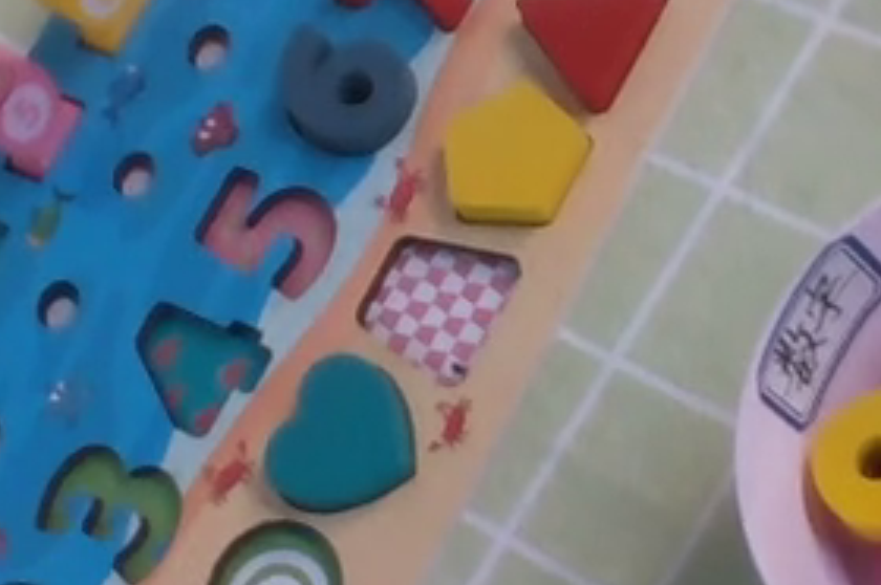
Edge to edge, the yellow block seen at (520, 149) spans 0.04 m.
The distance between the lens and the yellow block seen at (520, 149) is 0.45 m.
